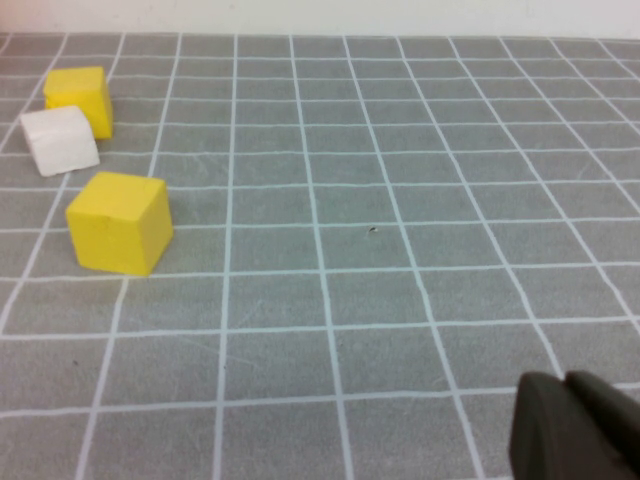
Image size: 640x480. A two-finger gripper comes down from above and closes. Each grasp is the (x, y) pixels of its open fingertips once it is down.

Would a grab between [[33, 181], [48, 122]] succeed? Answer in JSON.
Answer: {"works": false, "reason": "blocked"}

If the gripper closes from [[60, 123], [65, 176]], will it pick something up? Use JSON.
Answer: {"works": false, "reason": "blocked"}

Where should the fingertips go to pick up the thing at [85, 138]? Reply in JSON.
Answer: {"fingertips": [[8, 145], [117, 150]]}

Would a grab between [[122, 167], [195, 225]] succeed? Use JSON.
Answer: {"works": false, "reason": "slips"}

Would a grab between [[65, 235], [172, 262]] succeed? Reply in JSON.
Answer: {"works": true}

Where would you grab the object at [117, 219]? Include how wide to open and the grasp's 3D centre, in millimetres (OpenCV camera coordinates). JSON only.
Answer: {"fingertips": [[38, 242], [208, 234]], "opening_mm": 83, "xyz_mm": [-97, -8, 309]}

